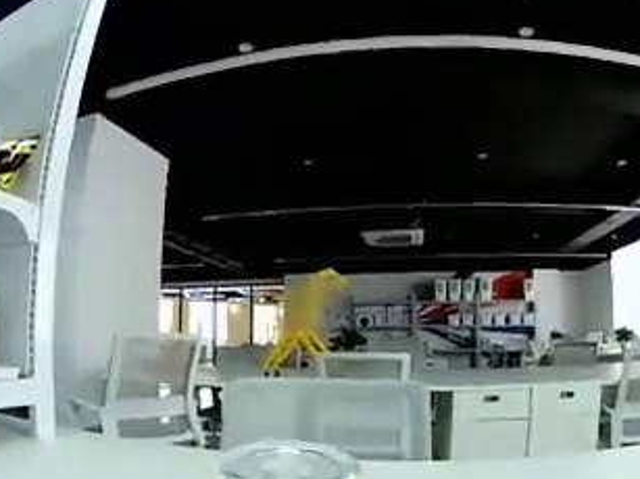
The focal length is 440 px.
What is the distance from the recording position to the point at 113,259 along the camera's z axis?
9.655ft

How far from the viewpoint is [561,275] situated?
5.482 m

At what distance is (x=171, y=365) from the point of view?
1.811m

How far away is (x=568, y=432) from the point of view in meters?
1.783

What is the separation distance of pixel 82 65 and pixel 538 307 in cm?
585.8

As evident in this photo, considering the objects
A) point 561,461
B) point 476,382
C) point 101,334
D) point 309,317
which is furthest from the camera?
point 101,334

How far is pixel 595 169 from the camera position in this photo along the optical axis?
152.94 inches

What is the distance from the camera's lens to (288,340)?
7.837 feet

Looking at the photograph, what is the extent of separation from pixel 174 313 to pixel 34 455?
4.660 meters

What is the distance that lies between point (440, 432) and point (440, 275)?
3563mm

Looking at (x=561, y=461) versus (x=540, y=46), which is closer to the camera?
(x=561, y=461)

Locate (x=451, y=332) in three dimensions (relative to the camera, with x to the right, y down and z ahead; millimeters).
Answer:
(1673, 1131, 5283)

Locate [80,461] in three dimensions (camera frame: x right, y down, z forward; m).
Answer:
(-0.459, 0.411, 0.665)

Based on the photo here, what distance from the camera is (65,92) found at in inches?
36.92

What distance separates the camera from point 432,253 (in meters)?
5.504

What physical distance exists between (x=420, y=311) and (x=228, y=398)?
4.749 meters

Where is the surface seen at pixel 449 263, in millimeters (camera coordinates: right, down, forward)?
(1685, 279, 5548)

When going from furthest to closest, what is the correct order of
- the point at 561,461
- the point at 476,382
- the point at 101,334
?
the point at 101,334 > the point at 476,382 > the point at 561,461

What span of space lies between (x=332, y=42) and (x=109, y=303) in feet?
7.584

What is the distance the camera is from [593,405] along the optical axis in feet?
5.884

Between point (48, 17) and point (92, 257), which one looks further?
point (92, 257)

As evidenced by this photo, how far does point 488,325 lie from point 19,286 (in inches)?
213.04

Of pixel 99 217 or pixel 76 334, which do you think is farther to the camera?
pixel 99 217
